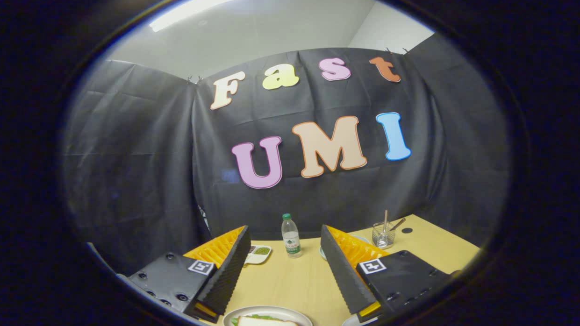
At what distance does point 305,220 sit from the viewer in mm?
825

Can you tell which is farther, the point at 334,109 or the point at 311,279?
the point at 334,109

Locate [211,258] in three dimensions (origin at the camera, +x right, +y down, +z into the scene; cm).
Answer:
(-5.3, 7.2, 7.3)

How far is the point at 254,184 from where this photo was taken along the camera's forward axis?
2.880 feet

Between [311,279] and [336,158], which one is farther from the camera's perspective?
[336,158]

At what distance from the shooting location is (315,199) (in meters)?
0.821

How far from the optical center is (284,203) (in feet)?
2.788

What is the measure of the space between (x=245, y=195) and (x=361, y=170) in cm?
69.0

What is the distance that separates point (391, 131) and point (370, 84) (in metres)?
0.372

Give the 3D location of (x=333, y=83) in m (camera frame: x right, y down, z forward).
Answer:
(0.268, -0.572, 0.807)

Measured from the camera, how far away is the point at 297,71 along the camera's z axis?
84.7cm

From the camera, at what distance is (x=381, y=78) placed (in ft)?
2.410

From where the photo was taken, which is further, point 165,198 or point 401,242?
point 165,198

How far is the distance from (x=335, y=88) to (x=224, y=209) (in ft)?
3.659

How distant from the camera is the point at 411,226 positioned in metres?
0.545

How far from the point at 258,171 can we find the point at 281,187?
0.172 m

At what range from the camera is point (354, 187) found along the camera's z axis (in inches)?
30.77

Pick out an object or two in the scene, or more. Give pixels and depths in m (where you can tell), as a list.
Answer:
- water bottle [291, 236]
- table [291, 280]: 0.373 m
- bread slice [267, 325]
